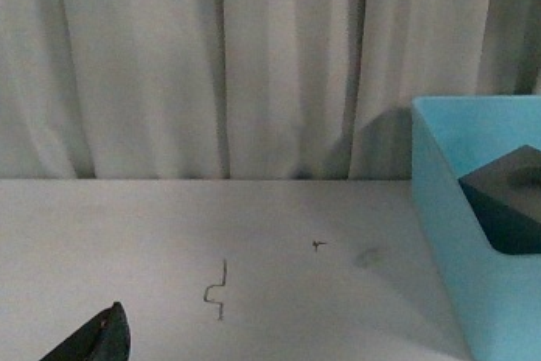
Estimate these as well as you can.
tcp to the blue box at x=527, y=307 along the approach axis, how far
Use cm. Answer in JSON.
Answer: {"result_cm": 22.3}
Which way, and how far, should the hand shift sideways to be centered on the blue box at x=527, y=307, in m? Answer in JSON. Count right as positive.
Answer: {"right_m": 0.128}
